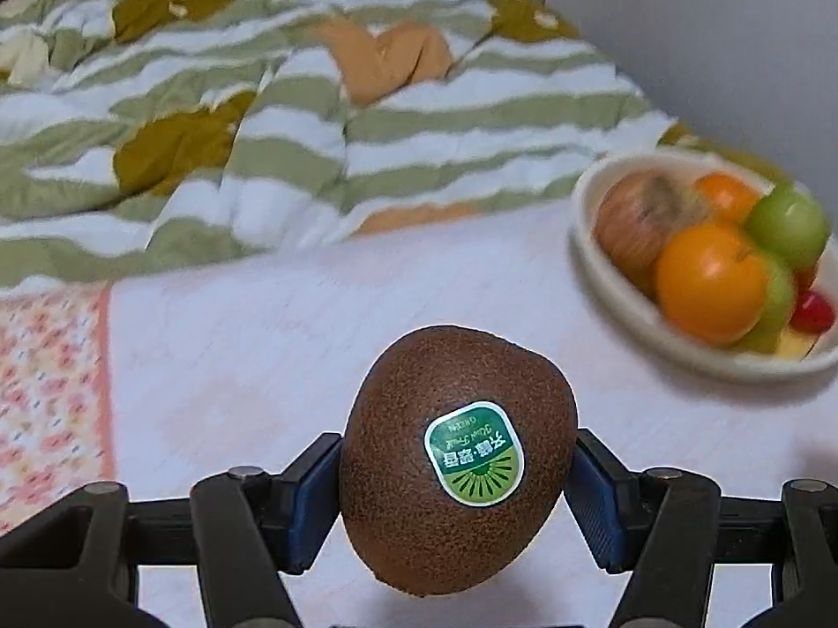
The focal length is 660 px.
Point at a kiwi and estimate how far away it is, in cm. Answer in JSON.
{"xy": [460, 432], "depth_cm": 12.7}
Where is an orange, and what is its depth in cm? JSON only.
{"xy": [710, 273], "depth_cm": 28.9}
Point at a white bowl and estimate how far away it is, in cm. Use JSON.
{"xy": [837, 281], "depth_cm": 38.8}
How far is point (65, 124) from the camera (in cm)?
68.6
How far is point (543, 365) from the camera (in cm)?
14.4
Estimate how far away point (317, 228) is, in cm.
64.5
